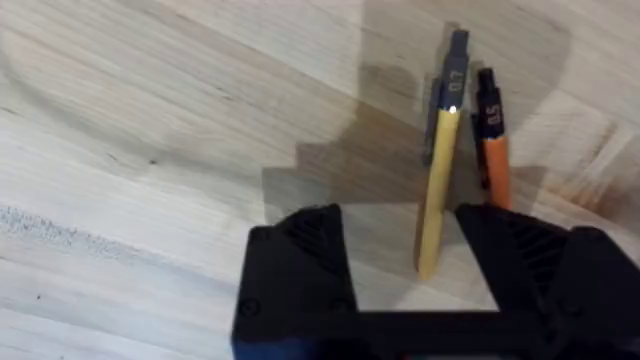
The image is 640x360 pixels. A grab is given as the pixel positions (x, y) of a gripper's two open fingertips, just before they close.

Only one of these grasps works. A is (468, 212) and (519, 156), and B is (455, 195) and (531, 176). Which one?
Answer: B

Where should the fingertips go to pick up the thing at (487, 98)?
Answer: [[462, 174], [522, 155]]

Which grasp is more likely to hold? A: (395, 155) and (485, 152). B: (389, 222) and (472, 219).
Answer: B

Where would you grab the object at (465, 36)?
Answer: [[413, 177], [460, 173]]

